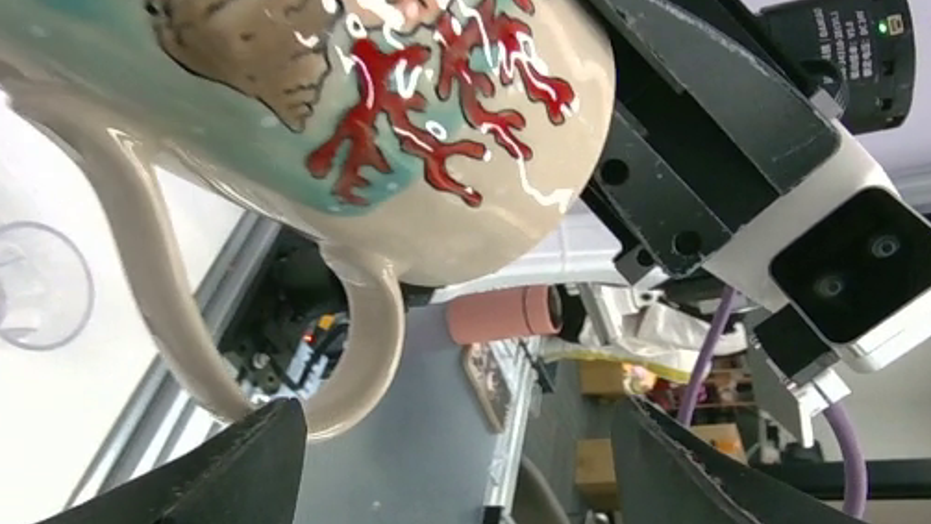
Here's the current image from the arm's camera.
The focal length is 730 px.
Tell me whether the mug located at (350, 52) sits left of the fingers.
Yes.
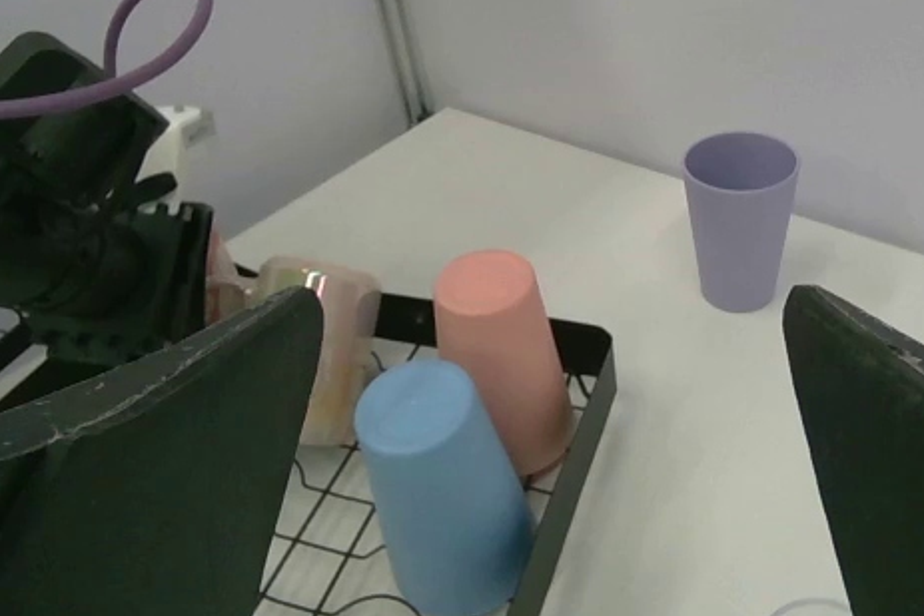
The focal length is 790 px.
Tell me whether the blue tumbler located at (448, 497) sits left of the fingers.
Yes.
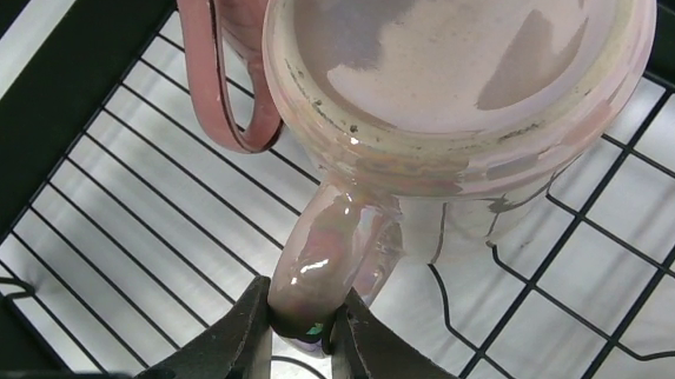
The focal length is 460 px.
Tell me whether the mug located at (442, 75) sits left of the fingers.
No.
